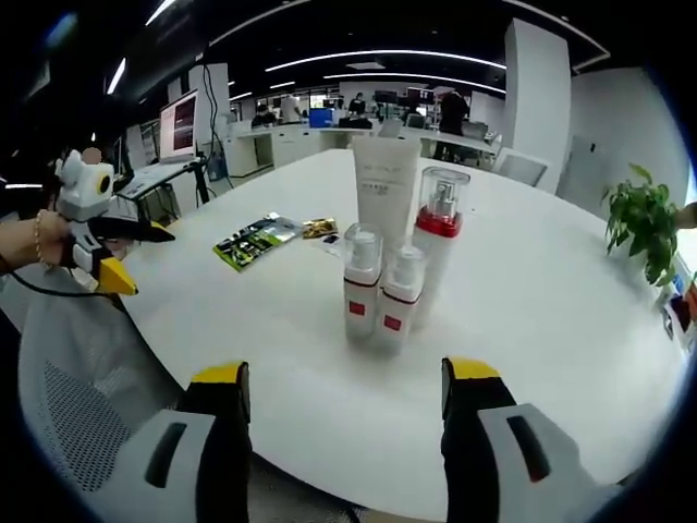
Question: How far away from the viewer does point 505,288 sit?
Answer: Somewhere near 289 mm.

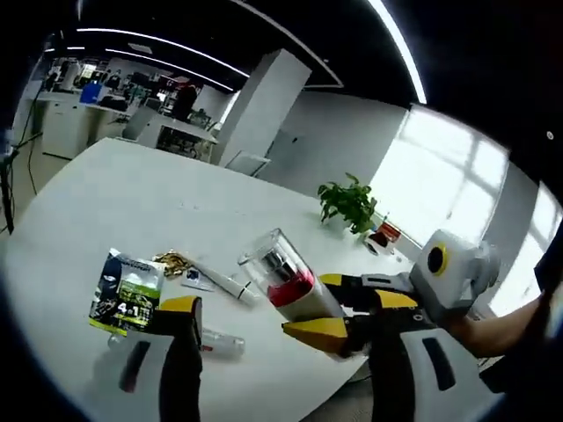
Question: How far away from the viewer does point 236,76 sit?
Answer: Somewhere near 4586 mm.

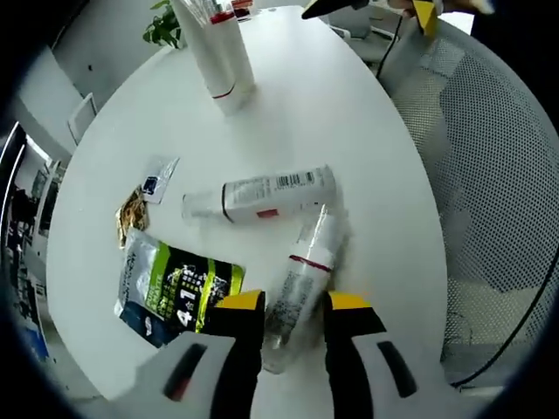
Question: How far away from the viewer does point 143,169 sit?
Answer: Somewhere near 205 mm.

